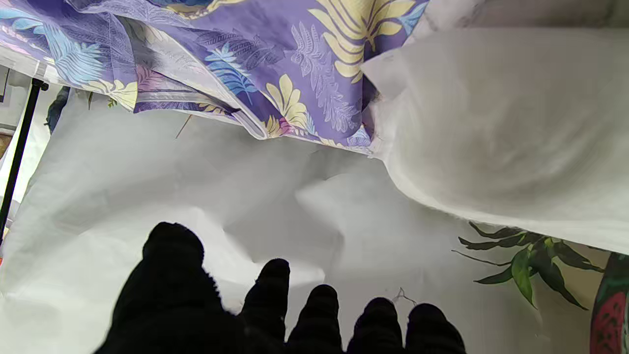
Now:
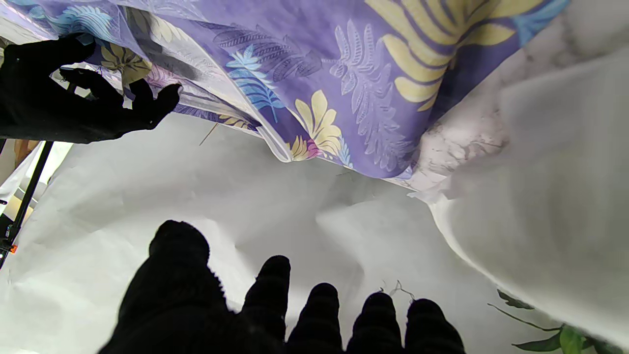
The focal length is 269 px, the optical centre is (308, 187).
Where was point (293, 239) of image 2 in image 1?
[276, 217]
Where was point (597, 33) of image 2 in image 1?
[445, 23]
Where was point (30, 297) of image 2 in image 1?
[24, 305]
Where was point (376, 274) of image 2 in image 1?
[355, 238]
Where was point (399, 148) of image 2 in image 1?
[346, 112]
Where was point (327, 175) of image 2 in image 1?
[301, 155]
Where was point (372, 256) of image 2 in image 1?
[350, 223]
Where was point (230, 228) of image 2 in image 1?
[217, 213]
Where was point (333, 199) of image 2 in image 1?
[310, 176]
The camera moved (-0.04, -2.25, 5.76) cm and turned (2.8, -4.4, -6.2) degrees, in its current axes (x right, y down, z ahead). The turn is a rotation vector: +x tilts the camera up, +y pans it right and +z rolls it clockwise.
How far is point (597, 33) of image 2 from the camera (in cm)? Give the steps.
Same point in image 1: (445, 23)
Lens distortion: too large to triangulate
Estimated depth ≈ 8.7 cm
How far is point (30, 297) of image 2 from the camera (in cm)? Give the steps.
Same point in image 1: (24, 305)
Lens distortion: too large to triangulate
Estimated depth ≈ 76.7 cm
